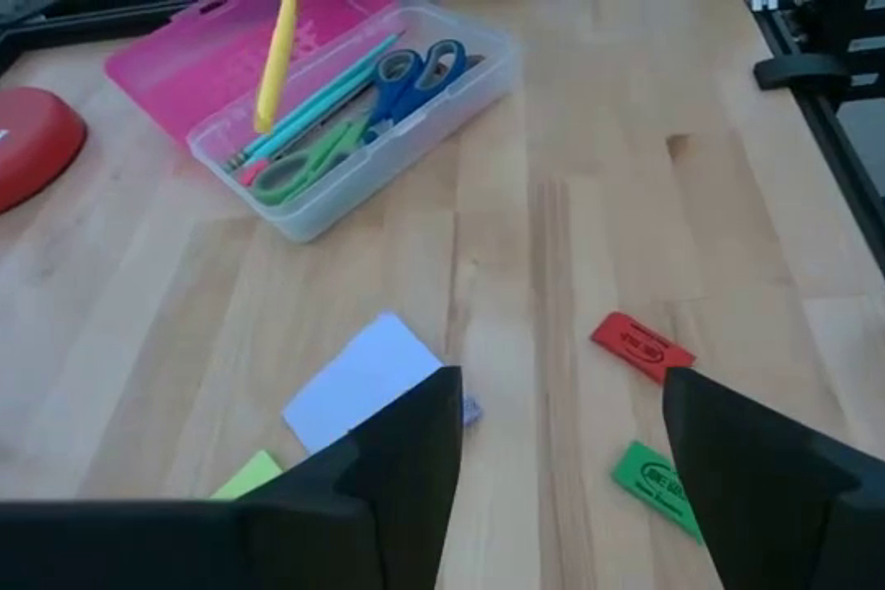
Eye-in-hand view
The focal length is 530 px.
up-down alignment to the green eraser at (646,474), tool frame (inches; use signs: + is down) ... 4
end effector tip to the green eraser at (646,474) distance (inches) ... 6
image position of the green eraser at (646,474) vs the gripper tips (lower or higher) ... lower
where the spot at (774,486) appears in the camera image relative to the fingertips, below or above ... below
